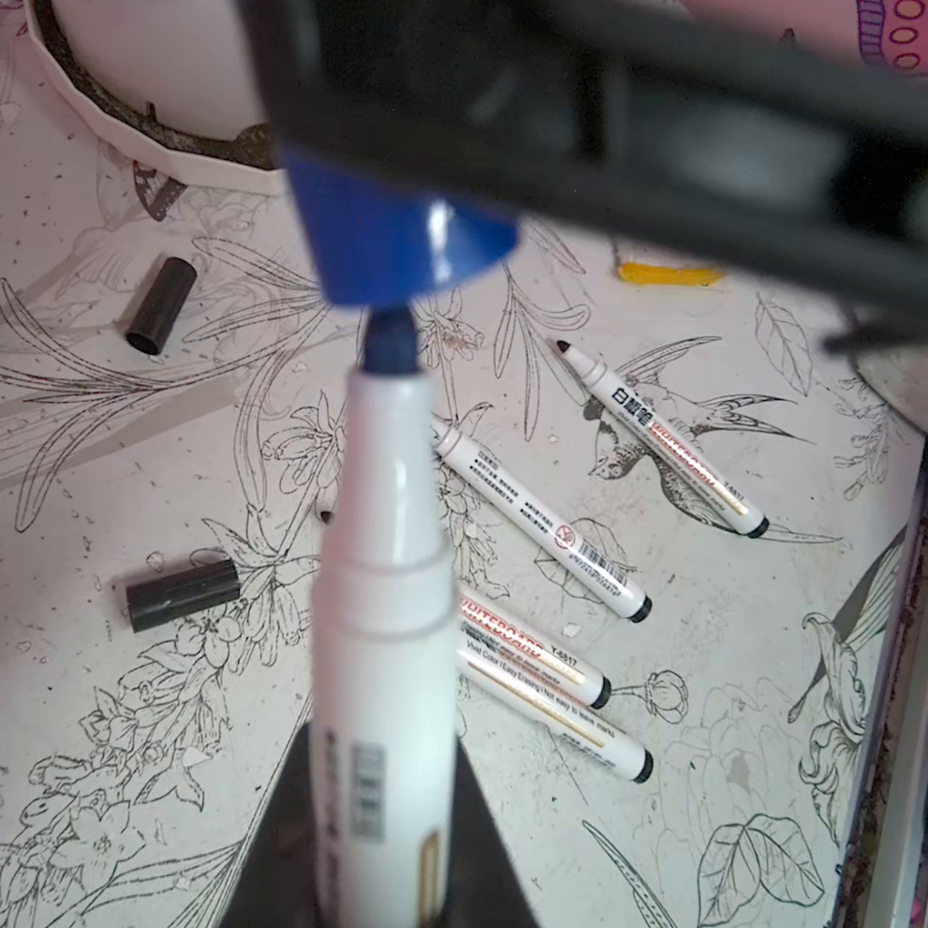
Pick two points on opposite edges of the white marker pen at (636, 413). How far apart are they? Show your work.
Actual span ≈ 12.6 cm
Opposite edges: (561, 341), (762, 534)
Span in pixels = √((762 - 561)² + (534 - 341)²) = 279 px
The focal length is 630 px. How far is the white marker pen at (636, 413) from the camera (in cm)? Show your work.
Depth = focal length × actual span / span in pixels = 630 × 12.6 / 279 = 28.5 cm
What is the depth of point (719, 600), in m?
0.29
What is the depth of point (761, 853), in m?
0.25
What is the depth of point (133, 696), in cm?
19.7
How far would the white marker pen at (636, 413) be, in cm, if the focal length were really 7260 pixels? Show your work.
Depth = focal length × actual span / span in pixels = 7260 × 12.6 / 279 = 327.9 cm
